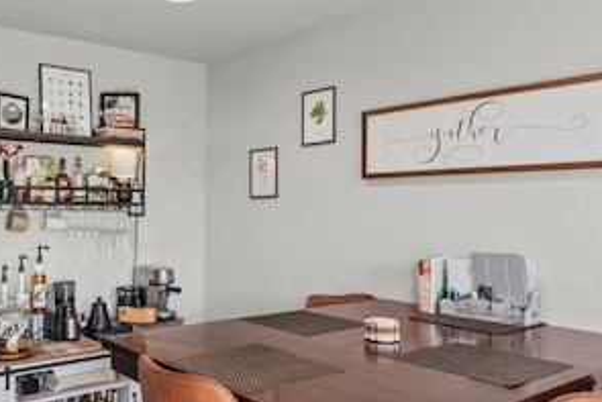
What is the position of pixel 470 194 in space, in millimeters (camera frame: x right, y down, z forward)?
(670, -27, 2719)

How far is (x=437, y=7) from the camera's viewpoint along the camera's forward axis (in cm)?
284

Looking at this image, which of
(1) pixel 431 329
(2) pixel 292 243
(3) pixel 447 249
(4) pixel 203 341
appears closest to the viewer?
(4) pixel 203 341

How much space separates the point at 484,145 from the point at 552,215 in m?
0.37

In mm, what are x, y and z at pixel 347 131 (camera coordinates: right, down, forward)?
(213, -350, 3184)

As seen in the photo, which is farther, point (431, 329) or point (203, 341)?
point (431, 329)

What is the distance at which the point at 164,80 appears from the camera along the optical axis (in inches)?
150

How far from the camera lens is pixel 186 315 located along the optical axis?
401cm

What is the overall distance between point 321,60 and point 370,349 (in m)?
1.85

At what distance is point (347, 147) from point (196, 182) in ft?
4.06

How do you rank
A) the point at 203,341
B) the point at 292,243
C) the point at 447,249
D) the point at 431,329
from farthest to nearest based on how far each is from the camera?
the point at 292,243
the point at 447,249
the point at 431,329
the point at 203,341

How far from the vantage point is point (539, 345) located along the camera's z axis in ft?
6.80

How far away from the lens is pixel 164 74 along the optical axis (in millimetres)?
3810

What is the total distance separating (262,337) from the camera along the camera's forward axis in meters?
2.00

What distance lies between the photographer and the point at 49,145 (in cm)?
326

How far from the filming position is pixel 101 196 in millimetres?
3387

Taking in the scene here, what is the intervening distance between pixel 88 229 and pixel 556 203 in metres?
2.37

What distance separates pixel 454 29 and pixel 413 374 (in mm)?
1679

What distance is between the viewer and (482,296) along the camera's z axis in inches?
97.4

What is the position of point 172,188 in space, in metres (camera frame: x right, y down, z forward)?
(-0.84, -0.08, 3.87)

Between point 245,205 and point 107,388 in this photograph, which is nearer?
point 107,388

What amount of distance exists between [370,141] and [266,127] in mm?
784

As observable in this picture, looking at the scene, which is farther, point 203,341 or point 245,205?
point 245,205
